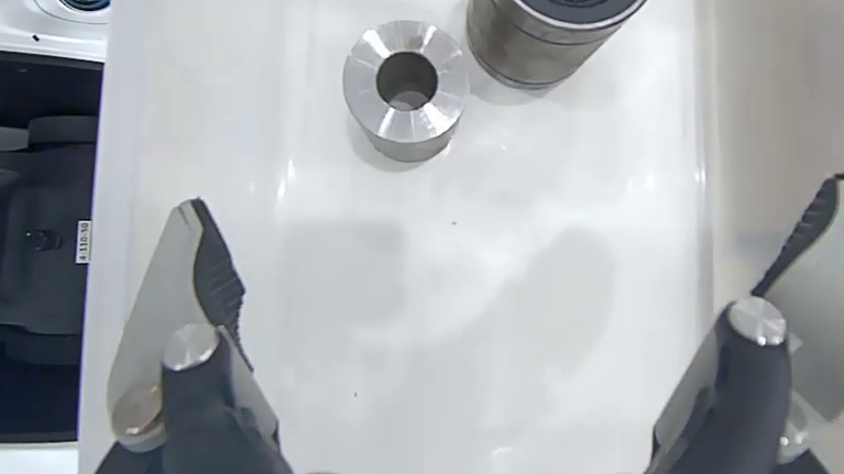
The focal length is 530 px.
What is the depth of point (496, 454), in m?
0.200
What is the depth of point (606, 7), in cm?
14.5
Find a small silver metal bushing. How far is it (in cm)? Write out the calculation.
Pixel: (405, 75)
Edge pixels: (344, 91), (468, 91)
Span in the image = 468 − 344 = 124 px
Actual span ≈ 3.6 cm
Distance from the camera = focal length × actual span / span in the image = 530 × 3.6 / 124 = 15.4 cm
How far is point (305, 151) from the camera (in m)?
0.201
